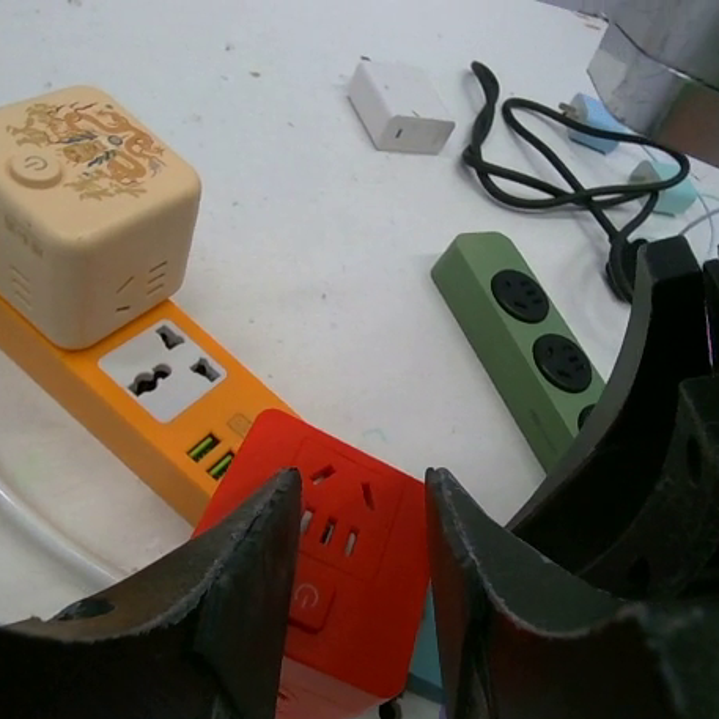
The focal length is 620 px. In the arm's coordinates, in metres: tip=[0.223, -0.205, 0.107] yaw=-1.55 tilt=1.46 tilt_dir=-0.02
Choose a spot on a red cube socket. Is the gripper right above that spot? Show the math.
Red cube socket: at (362, 578)
Going straight down, the gripper lands at: (345, 505)
Error right in the image ~ 0.005 m
Error up in the image ~ -0.018 m
Image right, in the arm's axes = (cos(yaw), sin(yaw)) = (cos(-1.55), sin(-1.55)) = (0.021, -1.000)
Image up, in the arm's axes = (-sin(yaw), cos(yaw)) = (1.000, 0.021)
Move = error right * image right + error up * image up = 0.005 * (0.021, -1.000) + (-0.018) * (1.000, 0.021) = (-0.018, -0.005) m
Target = tip + move = (0.223, -0.205) + (-0.018, -0.005) = (0.205, -0.210) m
Length of the move = sqrt((-0.018)**2 + (-0.005)**2) = 0.019 m
Lined up (within 0.02 m)? 0.019 < 0.02, so yes
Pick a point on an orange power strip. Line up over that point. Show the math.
Orange power strip: at (170, 401)
Going straight down, the gripper lands at: (345, 505)
Error right in the image ~ -0.048 m
Error up in the image ~ 0.054 m
Image right, in the arm's axes = (cos(yaw), sin(yaw)) = (cos(-1.55), sin(-1.55)) = (0.021, -1.000)
Image up, in the arm's axes = (-sin(yaw), cos(yaw)) = (1.000, 0.021)
Move = error right * image right + error up * image up = -0.048 * (0.021, -1.000) + 0.054 * (1.000, 0.021) = (0.053, 0.049) m
Target = tip + move = (0.223, -0.205) + (0.053, 0.049) = (0.276, -0.156) m
Length of the move = sqrt(0.053**2 + 0.049**2) = 0.072 m
Lined up already (within 0.02 m)? 0.072 >= 0.02, so no
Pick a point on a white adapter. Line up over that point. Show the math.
White adapter: at (405, 117)
Going straight down, the gripper lands at: (345, 505)
Error right in the image ~ 0.048 m
Error up in the image ~ 0.302 m
Image right, in the arm's axes = (cos(yaw), sin(yaw)) = (cos(-1.55), sin(-1.55)) = (0.021, -1.000)
Image up, in the arm's axes = (-sin(yaw), cos(yaw)) = (1.000, 0.021)
Move = error right * image right + error up * image up = 0.048 * (0.021, -1.000) + 0.302 * (1.000, 0.021) = (0.303, -0.042) m
Target = tip + move = (0.223, -0.205) + (0.303, -0.042) = (0.526, -0.247) m
Length of the move = sqrt(0.303**2 + (-0.042)**2) = 0.306 m
Lined up already (within 0.02 m)? 0.306 >= 0.02, so no
